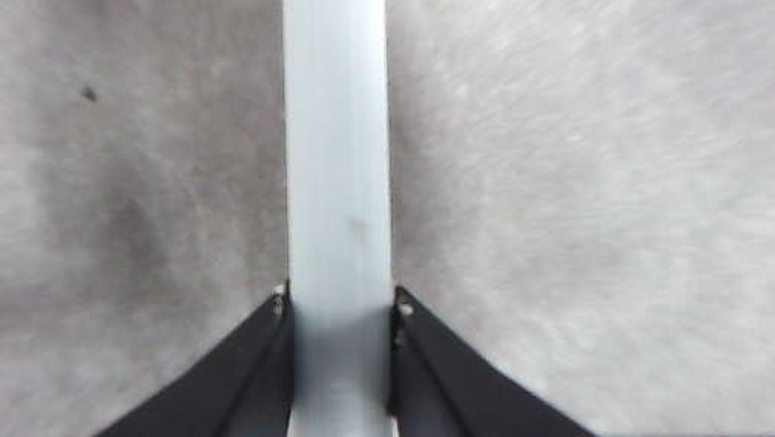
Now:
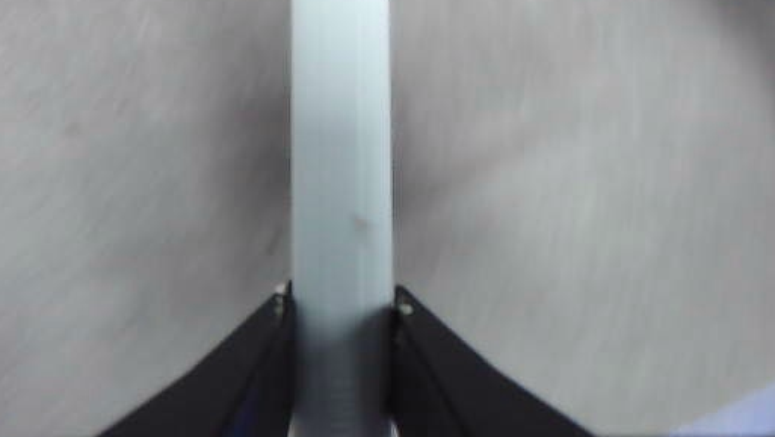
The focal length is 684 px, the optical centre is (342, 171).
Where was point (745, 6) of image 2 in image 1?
out of view
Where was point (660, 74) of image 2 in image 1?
[720, 145]
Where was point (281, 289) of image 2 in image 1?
on the gripper
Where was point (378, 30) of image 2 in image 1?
moved
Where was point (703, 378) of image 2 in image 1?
out of view
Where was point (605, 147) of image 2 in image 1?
[622, 300]
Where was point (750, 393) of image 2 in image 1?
out of view
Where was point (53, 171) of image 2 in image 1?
out of view
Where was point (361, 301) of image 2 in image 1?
moved
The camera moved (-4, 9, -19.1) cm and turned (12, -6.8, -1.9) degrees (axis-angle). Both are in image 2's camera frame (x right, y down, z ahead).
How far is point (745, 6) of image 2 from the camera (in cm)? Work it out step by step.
In image 1: out of view, so can't triangulate
Depth: about 39.1 cm
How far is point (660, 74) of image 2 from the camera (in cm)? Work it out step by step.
In image 1: (720, 145)
Lens distortion: small
Without the rotation = (720, 145) rotated by (-12, 6.8, 1.9) degrees = (840, 309)
Disparity in y = 309 - 74 = 235 px
Pixels from centre = 309 - 171 = 138 px
Depth = (focal length * move down - pixels from centre * move ahead) / disparity = (684 * 9 - 138 * (-19.1)) / 235 = (6156 - (-2635.8)) / 235 = 8791.8 / 235 = 37.4 cm
